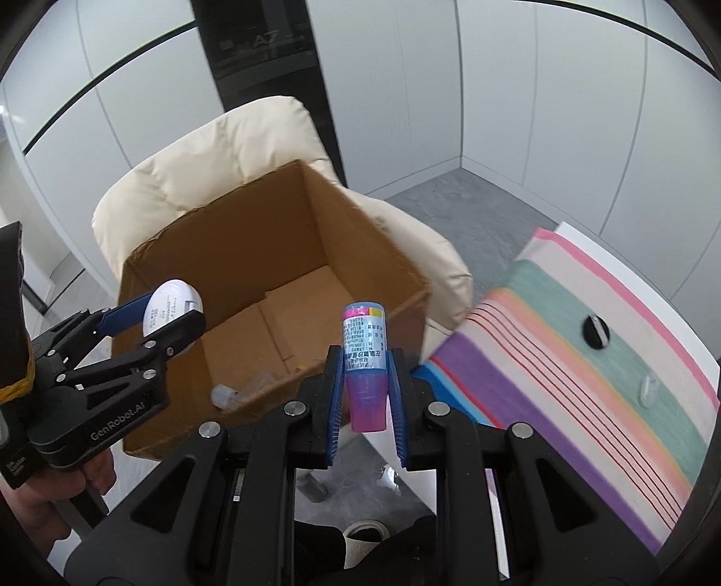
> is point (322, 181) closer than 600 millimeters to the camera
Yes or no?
yes
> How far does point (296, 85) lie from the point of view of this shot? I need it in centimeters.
78.3 centimeters
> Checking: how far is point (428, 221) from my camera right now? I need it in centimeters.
121.1 centimeters
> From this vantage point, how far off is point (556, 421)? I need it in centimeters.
24.7 centimeters
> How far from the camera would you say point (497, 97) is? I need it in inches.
38.4 inches
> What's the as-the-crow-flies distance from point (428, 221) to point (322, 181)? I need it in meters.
0.969 meters
